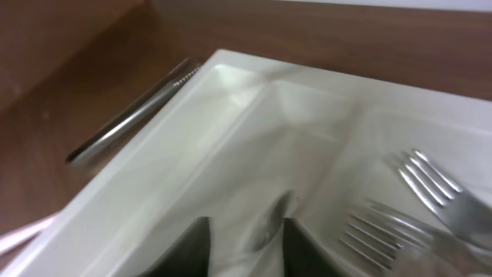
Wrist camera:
State the distance between the gripper fingertips and the utensil at (463, 214).
The gap is 144 millimetres.
